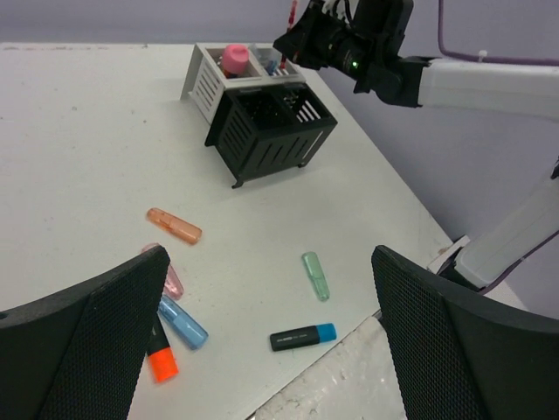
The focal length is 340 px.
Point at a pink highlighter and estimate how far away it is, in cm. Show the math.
Pixel: (236, 54)
Endpoints: (221, 61), (247, 61)
Size in the image = 247 - 221 = 26 px
Real size ~ 4.4 cm
Distance from the camera = focal length * real size / size in the image = 340 * 4.4 / 26 = 57.5 cm
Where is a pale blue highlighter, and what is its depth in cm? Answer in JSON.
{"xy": [190, 332], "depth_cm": 43.6}
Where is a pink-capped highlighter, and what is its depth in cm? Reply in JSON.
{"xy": [173, 289], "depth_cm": 46.0}
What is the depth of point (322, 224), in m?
0.654
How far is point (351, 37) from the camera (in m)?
0.483
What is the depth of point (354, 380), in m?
0.504
